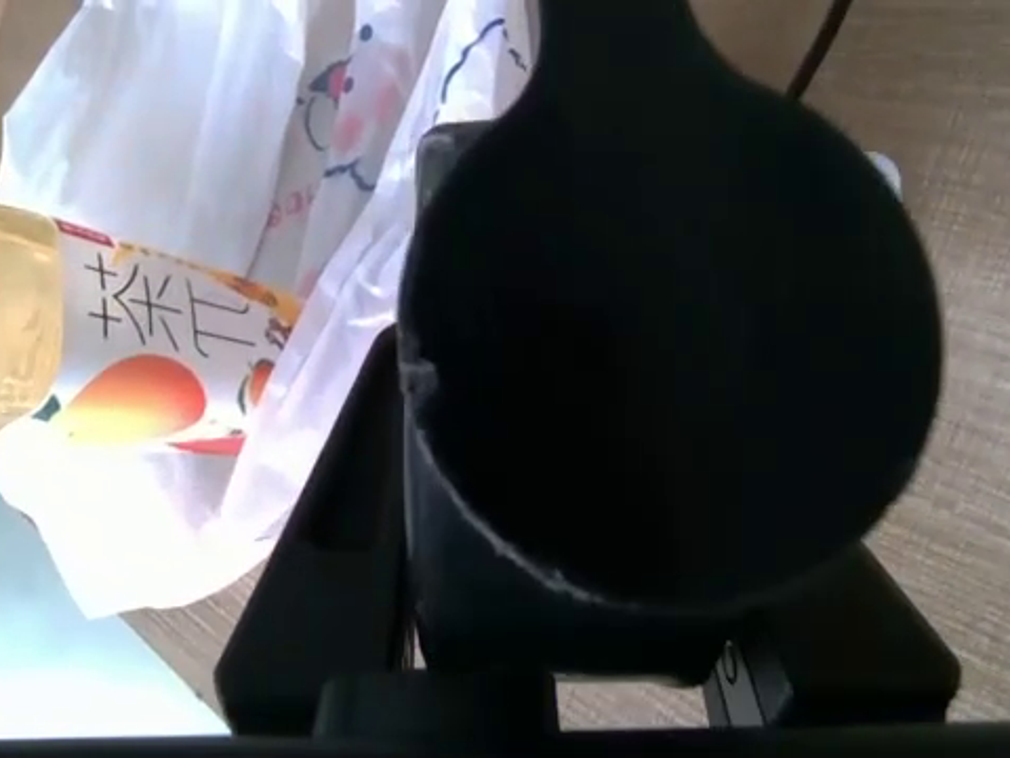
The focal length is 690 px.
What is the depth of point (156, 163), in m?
0.33
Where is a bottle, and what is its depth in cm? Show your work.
Pixel: (7, 318)
Opposite edges: (42, 423), (51, 219)
Size in the image = √((51 − 42)² + (423 − 219)²) = 204 px
Physical size ≈ 5.6 cm
Distance = focal length × physical size / size in the image = 690 × 5.6 / 204 = 18.9 cm
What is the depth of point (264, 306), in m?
0.24
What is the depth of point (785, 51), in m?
0.21
